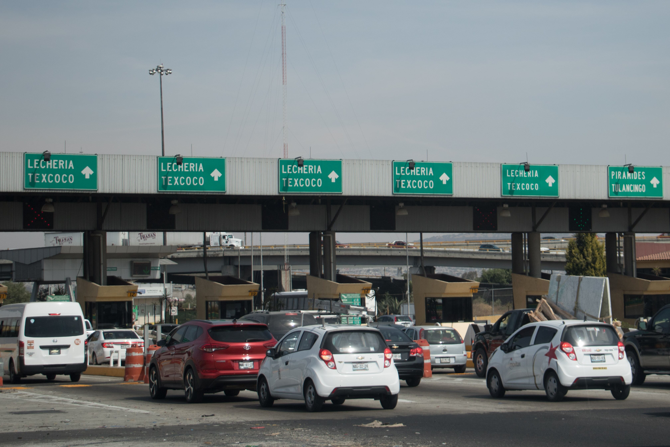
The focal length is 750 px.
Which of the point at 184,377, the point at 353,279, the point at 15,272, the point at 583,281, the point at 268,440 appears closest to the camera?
the point at 268,440

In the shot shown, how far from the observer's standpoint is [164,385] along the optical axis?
15570 millimetres

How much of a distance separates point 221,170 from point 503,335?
15979 mm

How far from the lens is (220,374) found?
46.6 feet

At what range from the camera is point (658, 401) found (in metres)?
13.4

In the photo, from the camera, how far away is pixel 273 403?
46.3ft

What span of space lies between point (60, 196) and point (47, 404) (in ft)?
65.3

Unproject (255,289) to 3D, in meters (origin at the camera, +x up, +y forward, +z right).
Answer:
(-3.10, 35.31, -3.72)

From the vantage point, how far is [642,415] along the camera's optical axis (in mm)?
11211

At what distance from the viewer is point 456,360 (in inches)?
918

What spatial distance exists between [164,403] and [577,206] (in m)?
29.4

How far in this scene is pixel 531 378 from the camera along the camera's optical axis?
14.1 metres

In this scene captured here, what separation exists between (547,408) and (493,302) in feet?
133

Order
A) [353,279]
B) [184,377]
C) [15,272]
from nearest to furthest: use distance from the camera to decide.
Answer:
[184,377] < [353,279] < [15,272]

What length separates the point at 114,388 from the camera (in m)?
19.5

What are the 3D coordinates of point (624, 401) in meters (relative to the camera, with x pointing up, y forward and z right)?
(-3.22, 13.62, 5.26)

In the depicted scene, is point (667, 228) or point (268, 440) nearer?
point (268, 440)

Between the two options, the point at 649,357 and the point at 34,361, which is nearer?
the point at 649,357

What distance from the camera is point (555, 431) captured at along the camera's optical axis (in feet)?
31.8

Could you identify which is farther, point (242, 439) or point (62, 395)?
point (62, 395)

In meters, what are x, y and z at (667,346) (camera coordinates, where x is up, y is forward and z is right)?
(-2.65, 16.19, 7.16)

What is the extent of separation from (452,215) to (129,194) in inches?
620

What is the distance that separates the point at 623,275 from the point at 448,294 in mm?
9572
